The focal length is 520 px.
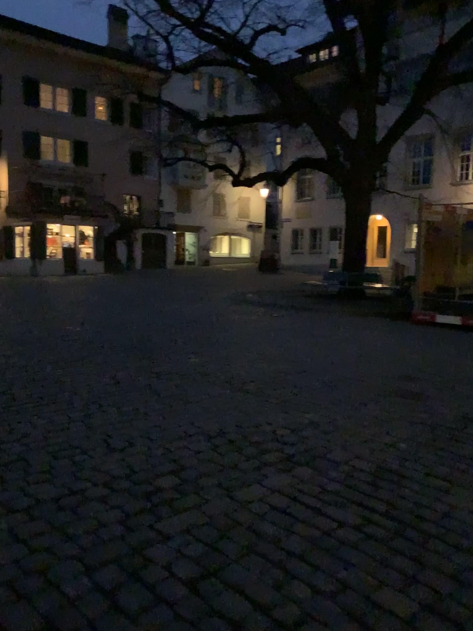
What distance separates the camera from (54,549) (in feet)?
7.63

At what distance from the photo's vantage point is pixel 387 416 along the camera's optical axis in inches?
169

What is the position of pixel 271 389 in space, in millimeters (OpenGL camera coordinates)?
(337, -768, -4961)

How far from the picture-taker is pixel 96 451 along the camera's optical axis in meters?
3.41

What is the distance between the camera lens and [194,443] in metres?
3.61

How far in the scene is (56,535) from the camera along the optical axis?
244 cm

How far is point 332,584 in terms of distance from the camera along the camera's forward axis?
7.00 ft

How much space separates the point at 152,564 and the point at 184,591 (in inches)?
9.1

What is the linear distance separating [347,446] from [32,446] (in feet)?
6.99

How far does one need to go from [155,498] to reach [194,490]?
229 mm

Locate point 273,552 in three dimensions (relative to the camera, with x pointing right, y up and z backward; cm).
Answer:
(17, -109, -235)

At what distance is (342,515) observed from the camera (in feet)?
8.84

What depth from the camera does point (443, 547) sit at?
8.01 feet

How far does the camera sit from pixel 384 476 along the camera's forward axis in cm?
318

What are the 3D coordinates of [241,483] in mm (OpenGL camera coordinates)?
(34, -1012, -3027)
